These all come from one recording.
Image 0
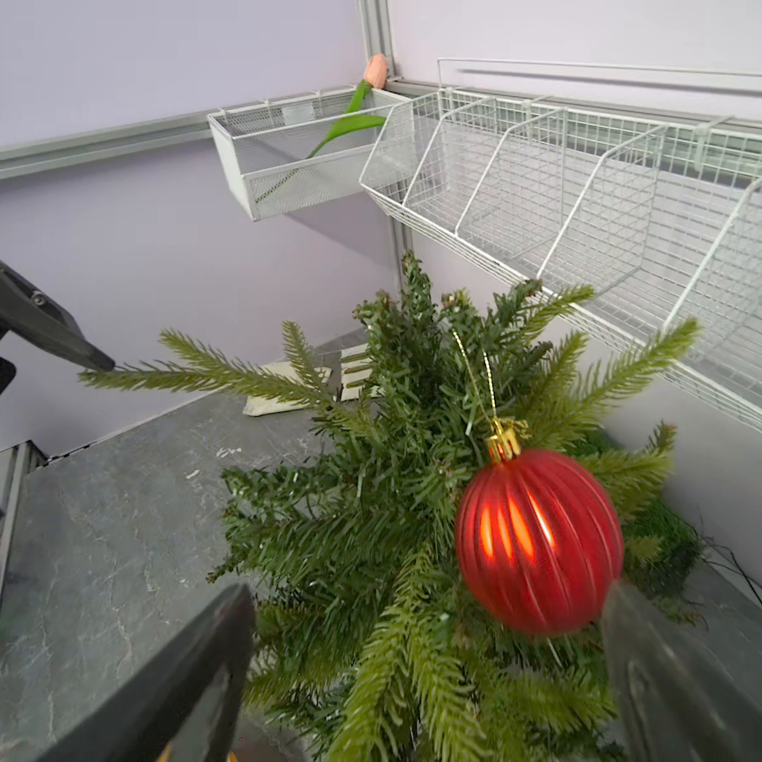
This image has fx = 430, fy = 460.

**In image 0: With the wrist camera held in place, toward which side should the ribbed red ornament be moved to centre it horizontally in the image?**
left

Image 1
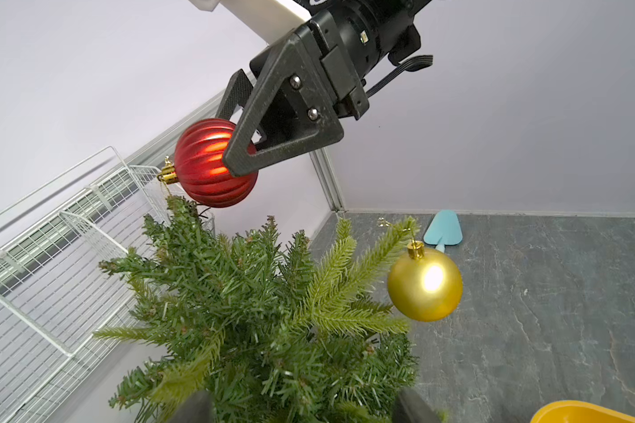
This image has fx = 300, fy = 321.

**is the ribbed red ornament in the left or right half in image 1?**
left

